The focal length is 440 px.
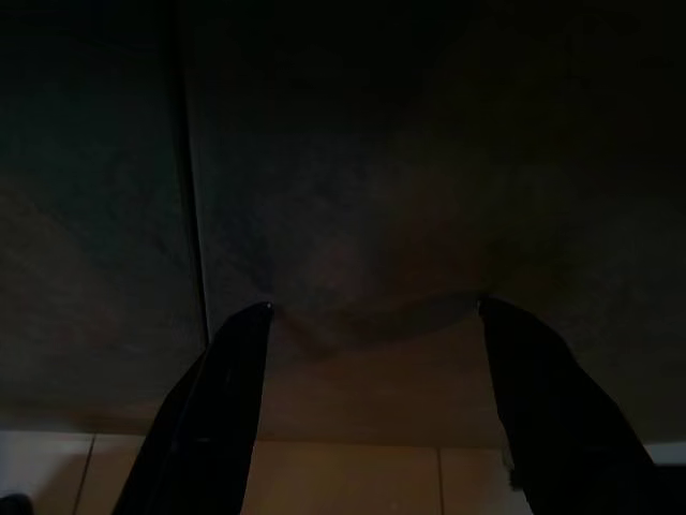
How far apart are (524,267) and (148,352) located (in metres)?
0.130

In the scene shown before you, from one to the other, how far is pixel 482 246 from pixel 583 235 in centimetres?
1.9

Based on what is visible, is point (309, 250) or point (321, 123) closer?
point (321, 123)

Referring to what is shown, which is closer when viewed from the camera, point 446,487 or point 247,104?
point 247,104

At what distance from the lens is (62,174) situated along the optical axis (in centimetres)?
7.3

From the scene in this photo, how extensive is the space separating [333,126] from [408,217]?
0.026 meters

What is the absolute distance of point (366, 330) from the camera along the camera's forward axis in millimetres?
129

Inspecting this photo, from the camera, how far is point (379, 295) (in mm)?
109

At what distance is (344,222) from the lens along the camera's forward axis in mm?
83

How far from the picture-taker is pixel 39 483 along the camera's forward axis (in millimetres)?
616

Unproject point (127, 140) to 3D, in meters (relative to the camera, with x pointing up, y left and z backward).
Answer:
(0.018, 0.033, -0.066)

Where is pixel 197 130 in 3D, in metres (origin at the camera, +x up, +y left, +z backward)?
(0.018, 0.022, -0.065)

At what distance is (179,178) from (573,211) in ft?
0.233

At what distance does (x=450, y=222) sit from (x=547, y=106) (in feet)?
0.092

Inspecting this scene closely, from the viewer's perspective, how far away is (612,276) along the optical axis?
98 mm

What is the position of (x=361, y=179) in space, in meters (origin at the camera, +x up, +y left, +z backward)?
(0.012, -0.003, -0.073)

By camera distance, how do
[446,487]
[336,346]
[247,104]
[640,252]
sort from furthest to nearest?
[446,487] > [336,346] > [640,252] > [247,104]

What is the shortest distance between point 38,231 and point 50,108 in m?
0.037

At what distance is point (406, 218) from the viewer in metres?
0.081

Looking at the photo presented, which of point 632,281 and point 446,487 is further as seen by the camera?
point 446,487

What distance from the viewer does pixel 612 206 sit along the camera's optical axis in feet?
0.253

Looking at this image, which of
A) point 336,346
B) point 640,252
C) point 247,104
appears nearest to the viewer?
point 247,104

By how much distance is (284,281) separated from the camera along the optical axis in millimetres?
103
